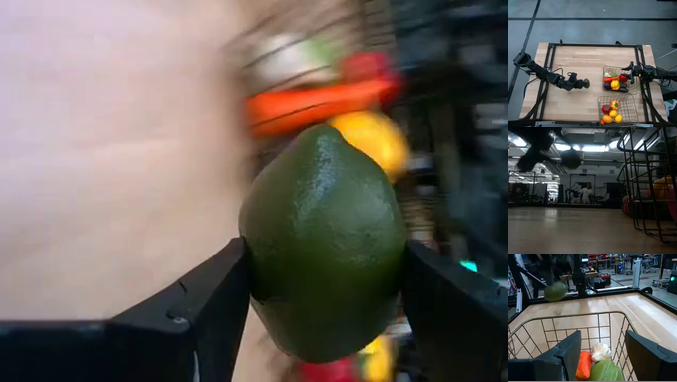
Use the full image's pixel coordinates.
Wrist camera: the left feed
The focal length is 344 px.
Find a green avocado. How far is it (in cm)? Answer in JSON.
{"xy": [324, 239], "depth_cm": 8.5}
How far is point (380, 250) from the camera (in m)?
0.088
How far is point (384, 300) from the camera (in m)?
0.091
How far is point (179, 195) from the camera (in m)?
0.228
